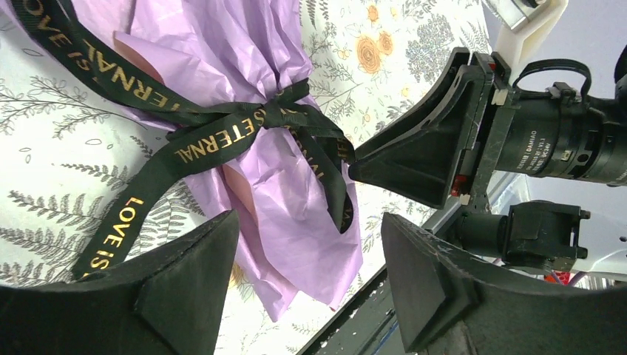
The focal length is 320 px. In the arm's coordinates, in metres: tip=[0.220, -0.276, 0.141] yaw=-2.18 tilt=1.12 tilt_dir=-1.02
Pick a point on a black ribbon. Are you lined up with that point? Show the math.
Black ribbon: pixel (216, 134)
Going straight down, the gripper lands at: (206, 216)
Error right in the image ≈ -0.022 m (as if seen from straight overhead; perspective puts the point's pixel right of the landing spot)
Error up in the image ≈ 0.049 m
Image right, in the arm's axes = (cos(yaw), sin(yaw)) = (cos(-2.18), sin(-2.18)) = (-0.572, -0.820)
Image up, in the arm's axes = (-sin(yaw), cos(yaw)) = (0.820, -0.572)
Move = error right × image right + error up × image up = -0.022 × (-0.572, -0.820) + 0.049 × (0.820, -0.572) = (0.053, -0.010) m
Target = tip + move = (0.220, -0.276) + (0.053, -0.010) = (0.273, -0.286) m
Length of the move = √(0.053² + (-0.010)²) = 0.054 m
Lined up (within 0.02 m)? 0.054 ≥ 0.02, so no
